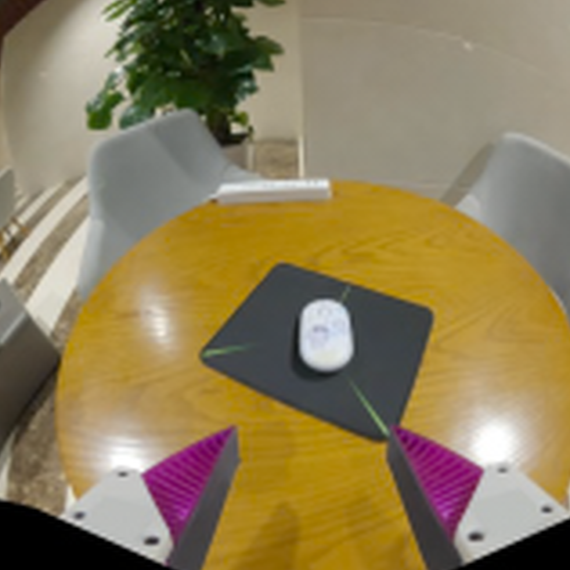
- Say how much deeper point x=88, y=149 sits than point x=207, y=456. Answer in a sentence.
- Relative to point x=207, y=456, point x=88, y=149 is further back by 3218 millimetres.
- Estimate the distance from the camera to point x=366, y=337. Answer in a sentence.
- Looking through the camera, point x=366, y=337 is about 374 millimetres away.
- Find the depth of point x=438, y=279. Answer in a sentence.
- The distance from the camera to point x=438, y=279 is 442 millimetres.
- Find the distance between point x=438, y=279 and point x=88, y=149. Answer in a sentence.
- Measured in 3D, the distance from point x=438, y=279 to point x=88, y=149 is 4526 millimetres.
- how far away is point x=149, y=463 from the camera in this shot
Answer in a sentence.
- From where the picture was taken, point x=149, y=463 is about 279 millimetres away.
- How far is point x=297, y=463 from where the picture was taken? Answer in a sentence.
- The distance from the camera to point x=297, y=463 comes out to 273 millimetres.
